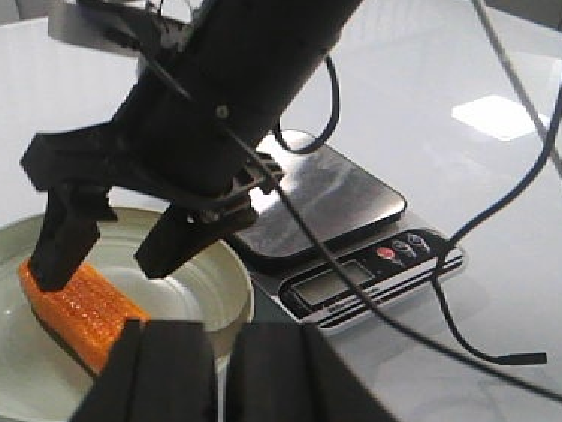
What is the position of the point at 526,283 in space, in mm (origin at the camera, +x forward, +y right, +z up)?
(539, 174, -51)

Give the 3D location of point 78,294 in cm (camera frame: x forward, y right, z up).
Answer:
(42.2, -11.8, -4.9)

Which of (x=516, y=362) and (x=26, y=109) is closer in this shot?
(x=516, y=362)

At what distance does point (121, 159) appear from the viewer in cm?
34.2

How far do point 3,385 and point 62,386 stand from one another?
0.106 feet

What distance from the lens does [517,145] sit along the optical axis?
70.9 centimetres

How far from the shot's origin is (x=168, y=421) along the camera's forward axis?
0.09m

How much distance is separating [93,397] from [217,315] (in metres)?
0.38

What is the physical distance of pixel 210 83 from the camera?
1.100 feet

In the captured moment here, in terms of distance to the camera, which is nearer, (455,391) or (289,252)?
(455,391)

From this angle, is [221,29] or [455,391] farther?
[455,391]

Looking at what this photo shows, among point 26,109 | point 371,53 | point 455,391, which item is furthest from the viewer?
point 371,53

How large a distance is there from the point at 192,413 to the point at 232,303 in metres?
0.38

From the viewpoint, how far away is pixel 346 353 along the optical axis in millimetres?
464

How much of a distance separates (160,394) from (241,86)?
25.8 cm

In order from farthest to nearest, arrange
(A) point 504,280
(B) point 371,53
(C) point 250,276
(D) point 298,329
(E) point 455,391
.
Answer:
(B) point 371,53
(A) point 504,280
(C) point 250,276
(E) point 455,391
(D) point 298,329

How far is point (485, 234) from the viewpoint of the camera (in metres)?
0.59

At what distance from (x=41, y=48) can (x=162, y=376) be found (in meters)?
0.81

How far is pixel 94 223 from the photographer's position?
362mm

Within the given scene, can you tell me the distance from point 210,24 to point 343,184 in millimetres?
250

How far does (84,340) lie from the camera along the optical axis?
1.317 feet

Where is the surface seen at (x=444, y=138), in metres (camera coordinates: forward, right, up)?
(0.713, 0.155, 0.069)

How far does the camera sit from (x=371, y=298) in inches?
18.70
